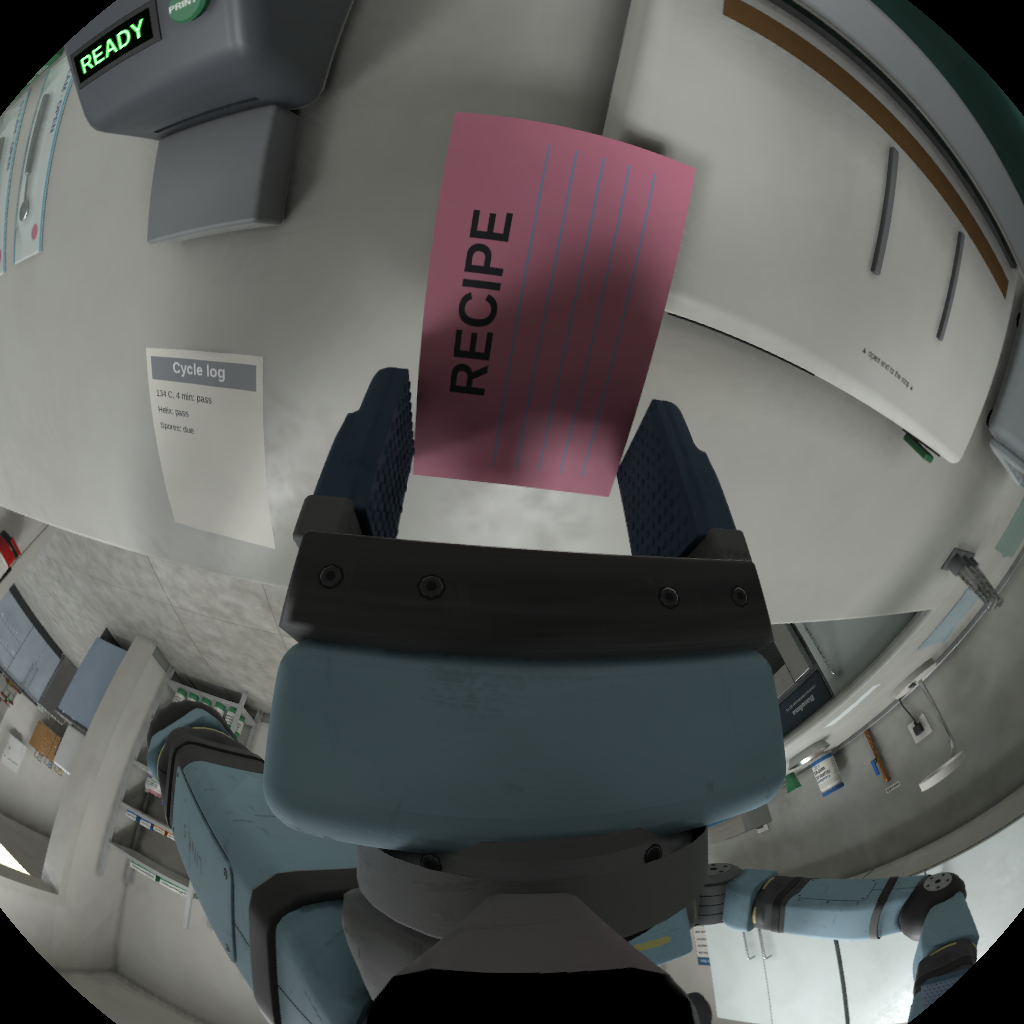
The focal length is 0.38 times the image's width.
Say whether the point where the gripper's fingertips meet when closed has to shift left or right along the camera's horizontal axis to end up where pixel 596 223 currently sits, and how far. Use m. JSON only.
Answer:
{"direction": "right", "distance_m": 0.021}

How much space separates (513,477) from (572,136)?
0.396 ft

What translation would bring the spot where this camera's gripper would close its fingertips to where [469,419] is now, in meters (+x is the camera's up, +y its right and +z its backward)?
(0.002, -0.019, -0.002)

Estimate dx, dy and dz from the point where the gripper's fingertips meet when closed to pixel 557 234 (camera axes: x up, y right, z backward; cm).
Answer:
(5.4, 0.9, 3.2)

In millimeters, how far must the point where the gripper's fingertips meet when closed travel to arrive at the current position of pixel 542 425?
8

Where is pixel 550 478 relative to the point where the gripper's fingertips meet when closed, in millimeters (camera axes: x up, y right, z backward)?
(-17, 10, -17)

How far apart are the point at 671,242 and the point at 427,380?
0.304 feet

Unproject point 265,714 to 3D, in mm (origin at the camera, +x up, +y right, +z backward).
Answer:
(-1595, -1941, -2355)

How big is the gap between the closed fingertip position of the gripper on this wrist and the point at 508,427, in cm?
0.8

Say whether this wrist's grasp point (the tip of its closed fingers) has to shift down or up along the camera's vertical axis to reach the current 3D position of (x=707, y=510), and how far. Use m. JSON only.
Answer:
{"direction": "down", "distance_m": 0.029}

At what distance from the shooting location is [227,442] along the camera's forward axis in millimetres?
208

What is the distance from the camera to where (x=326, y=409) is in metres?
0.204

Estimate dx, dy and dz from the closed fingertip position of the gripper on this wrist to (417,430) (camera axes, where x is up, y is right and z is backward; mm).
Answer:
(-1, -38, -3)

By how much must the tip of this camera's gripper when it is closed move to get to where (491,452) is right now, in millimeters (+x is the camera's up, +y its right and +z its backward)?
(-8, -12, -10)

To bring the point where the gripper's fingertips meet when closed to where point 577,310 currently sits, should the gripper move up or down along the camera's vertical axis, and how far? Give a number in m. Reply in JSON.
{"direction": "up", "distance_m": 0.034}

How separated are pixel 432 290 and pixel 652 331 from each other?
7.2 cm

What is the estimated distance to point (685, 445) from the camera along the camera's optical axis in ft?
0.342

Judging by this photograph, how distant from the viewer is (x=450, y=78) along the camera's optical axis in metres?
0.102

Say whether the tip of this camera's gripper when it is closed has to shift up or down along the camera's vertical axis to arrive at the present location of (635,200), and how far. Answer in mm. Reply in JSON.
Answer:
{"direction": "up", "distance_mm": 66}

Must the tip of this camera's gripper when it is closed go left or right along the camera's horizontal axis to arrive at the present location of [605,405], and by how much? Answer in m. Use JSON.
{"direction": "right", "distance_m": 0.028}
